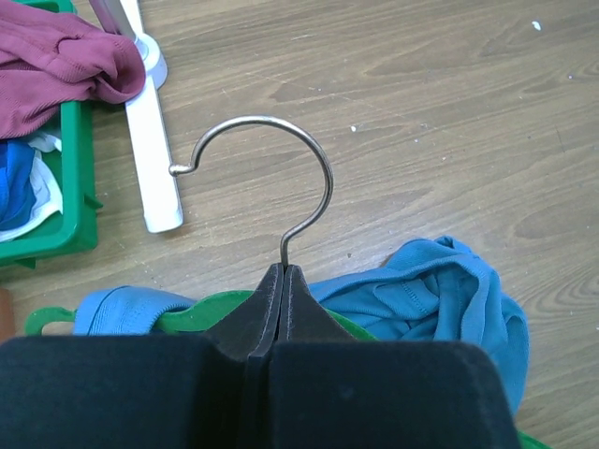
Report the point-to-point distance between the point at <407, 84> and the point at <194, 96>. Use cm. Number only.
22.7

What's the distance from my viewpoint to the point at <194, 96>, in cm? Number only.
37.9

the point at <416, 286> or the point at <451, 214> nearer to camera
point at <416, 286>

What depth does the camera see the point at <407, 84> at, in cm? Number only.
39.4

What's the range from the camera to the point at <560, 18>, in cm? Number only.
43.2

